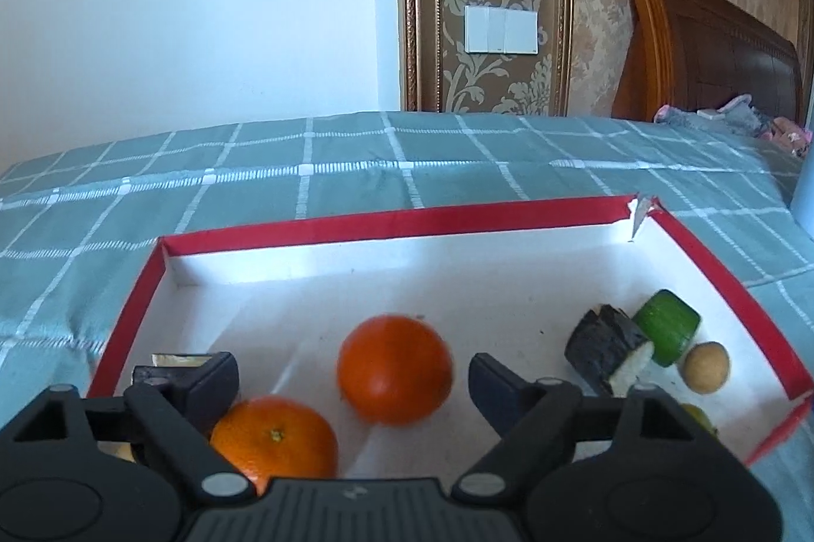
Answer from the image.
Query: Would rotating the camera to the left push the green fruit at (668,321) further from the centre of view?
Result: Yes.
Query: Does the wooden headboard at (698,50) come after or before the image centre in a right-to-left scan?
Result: Before.
